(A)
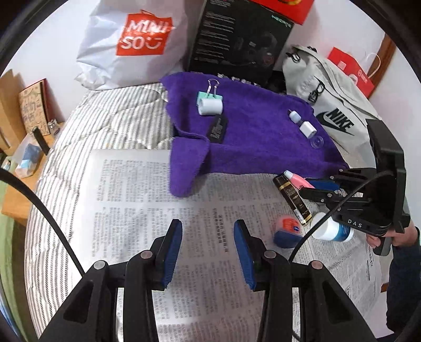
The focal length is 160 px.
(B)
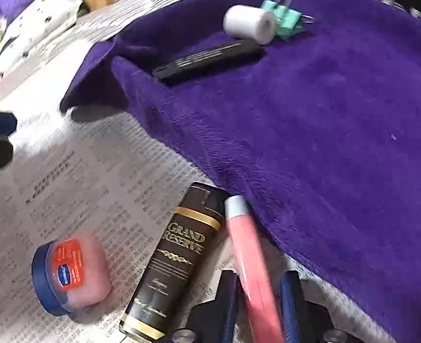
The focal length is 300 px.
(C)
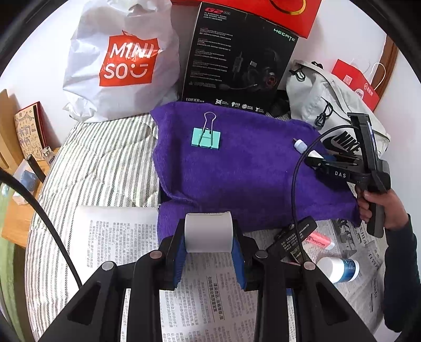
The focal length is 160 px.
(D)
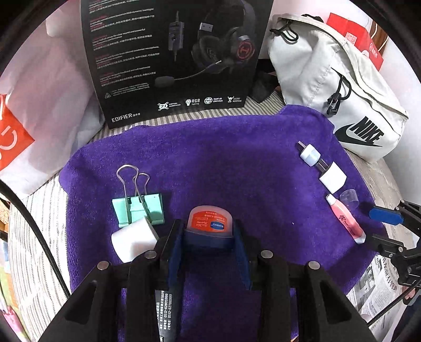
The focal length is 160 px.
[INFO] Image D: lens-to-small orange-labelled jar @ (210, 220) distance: 4.5 inches.
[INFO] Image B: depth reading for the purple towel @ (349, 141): 6.0 inches.
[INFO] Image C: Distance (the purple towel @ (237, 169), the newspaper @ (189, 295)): 6.8 inches.
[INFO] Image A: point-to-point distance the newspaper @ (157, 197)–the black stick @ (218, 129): 4.9 inches.
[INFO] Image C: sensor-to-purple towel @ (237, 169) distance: 9.0 inches.
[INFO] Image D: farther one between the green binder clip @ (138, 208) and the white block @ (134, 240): The green binder clip.
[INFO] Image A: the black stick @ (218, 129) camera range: 8.5 inches.
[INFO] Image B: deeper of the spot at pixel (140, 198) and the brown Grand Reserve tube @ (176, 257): The spot at pixel (140, 198).
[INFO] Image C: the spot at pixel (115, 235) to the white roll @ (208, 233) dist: 4.2 inches.
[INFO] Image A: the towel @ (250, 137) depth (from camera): 9.5 inches.
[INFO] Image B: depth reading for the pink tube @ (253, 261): 4.4 inches.
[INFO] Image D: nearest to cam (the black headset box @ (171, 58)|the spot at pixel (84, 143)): The black headset box @ (171, 58).
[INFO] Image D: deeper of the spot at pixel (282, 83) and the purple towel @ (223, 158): The spot at pixel (282, 83).
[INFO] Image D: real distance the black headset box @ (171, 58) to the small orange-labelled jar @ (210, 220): 6.7 inches.
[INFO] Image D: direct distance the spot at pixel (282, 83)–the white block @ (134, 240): 12.2 inches.
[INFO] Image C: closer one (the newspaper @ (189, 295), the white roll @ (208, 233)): The white roll.
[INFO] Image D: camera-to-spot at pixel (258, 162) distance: 6.9 inches.
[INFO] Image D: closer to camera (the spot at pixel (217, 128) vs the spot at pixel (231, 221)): The spot at pixel (231, 221).
